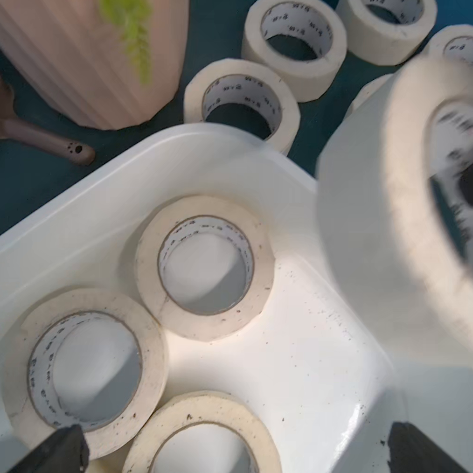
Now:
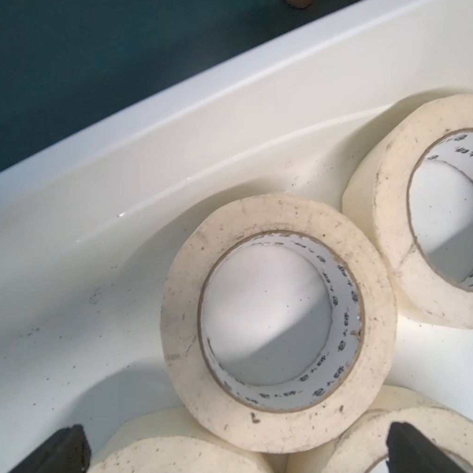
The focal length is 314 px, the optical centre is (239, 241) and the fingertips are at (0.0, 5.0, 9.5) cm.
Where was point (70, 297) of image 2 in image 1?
out of view
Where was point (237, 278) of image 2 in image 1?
[76, 349]
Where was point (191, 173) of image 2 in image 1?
[9, 293]
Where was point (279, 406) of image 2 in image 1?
[94, 426]
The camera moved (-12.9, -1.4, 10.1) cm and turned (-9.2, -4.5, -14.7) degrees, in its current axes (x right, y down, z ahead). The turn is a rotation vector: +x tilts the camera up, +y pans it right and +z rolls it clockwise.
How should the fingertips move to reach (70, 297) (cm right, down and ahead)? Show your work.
Same point in image 1: out of view, so can't triangulate
Estimated depth ≈ 16.8 cm
Right of the camera ≈ -9.1 cm
Down from the camera ≈ 2.8 cm
From the fingertips = (right, down, depth) - fingertips = (-9.1, 2.8, 16.8) - (0.0, 5.0, 9.5) = (-9.1, -2.2, 7.3) cm
If I closed now, would that point be between the fingertips? no
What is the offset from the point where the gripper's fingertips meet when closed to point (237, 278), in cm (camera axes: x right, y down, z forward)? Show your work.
Same point in image 1: (76, 349)
Lens distortion: small
Without the rotation = (76, 349) rotated by (9.2, 4.5, 14.7) degrees = (96, 255)
Disparity in x = 96 - 237 = -141 px
Pixels from centre = 96 - 239 = -143 px
Depth = (focal length · move right - pixels from centre · move ahead) / disparity = (314 · (-12.9) - (-143) · 10.1) / (-141) = (-4050.6 - (-1444.3)) / (-141) = -2606.3 / (-141) = 18.5 cm
Right of the camera ≈ -0.2 cm
Down from the camera ≈ 2.0 cm
From the fingertips = (right, down, depth) - fingertips = (-0.2, 2.0, 18.5) - (0.0, 5.0, 9.5) = (-0.2, -3.0, 9.0) cm
If I closed now, would that point be between the fingertips? no
